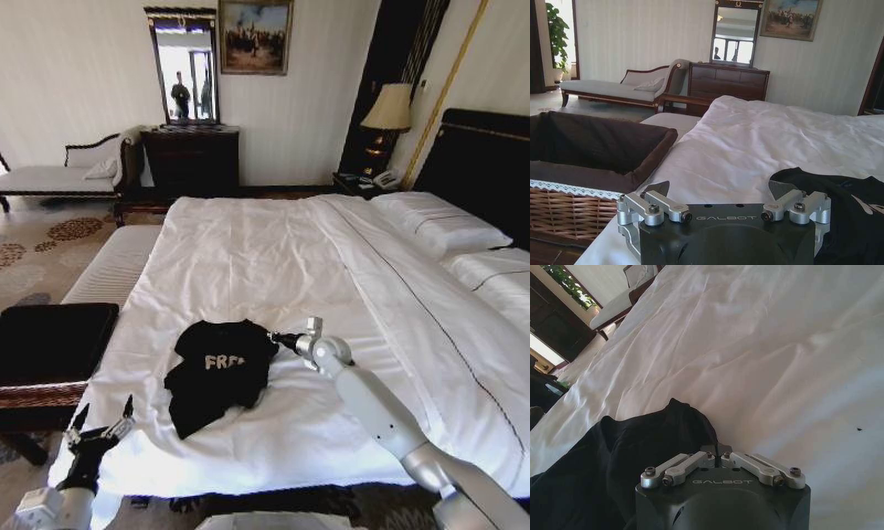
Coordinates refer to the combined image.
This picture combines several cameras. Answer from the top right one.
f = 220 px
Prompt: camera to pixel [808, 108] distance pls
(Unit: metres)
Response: around 3.490 metres

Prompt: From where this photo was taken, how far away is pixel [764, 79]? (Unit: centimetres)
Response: around 303.4 centimetres

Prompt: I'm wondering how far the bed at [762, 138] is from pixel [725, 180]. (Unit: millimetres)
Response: around 370 millimetres

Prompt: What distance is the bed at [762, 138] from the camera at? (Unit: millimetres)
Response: around 785 millimetres

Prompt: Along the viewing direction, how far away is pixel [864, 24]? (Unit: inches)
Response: around 121.0 inches

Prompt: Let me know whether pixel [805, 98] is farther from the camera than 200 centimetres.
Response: yep

